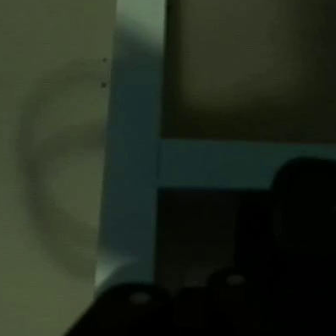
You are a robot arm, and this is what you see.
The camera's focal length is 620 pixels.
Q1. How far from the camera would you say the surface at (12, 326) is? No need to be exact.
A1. 52 cm

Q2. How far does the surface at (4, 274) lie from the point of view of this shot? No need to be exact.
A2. 54 cm

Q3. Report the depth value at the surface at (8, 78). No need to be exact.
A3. 54 cm

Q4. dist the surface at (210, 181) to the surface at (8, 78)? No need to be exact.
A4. 43 cm

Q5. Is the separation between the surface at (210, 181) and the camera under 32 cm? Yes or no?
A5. yes

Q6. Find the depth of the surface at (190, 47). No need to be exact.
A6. 42 cm

